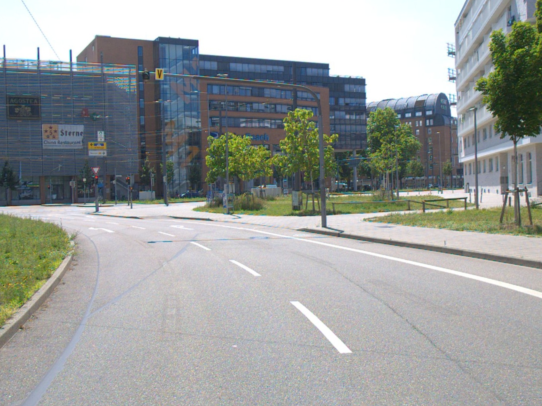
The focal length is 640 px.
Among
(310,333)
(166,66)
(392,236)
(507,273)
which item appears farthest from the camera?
(166,66)

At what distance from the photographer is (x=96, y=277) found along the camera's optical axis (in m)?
12.3

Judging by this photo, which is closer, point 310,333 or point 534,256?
point 310,333

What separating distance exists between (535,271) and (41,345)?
901 cm

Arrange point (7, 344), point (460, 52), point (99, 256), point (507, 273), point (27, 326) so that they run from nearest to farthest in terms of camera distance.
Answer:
point (7, 344)
point (27, 326)
point (507, 273)
point (99, 256)
point (460, 52)

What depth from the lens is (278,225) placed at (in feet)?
98.1

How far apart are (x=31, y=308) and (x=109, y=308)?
101 centimetres

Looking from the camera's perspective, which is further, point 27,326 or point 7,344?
point 27,326

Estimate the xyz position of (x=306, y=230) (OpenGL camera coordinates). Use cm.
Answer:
(142, -105, -2558)

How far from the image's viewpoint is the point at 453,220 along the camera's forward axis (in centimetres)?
2527

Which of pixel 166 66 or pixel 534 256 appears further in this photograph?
pixel 166 66

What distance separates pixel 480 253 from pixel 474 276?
10.4 ft

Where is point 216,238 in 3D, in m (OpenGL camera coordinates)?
(-1.91, -1.19, -22.49)

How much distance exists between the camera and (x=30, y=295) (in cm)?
900

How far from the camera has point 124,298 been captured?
9700 mm

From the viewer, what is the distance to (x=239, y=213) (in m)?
41.9

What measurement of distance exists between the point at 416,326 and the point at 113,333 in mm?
3426

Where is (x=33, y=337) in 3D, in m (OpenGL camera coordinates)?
(-2.61, -1.41, -7.14)

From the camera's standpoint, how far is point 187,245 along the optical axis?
19778mm

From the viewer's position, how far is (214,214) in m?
43.7

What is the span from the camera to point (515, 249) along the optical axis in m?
14.6

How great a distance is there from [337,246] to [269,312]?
1051 cm

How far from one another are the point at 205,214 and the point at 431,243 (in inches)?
1108
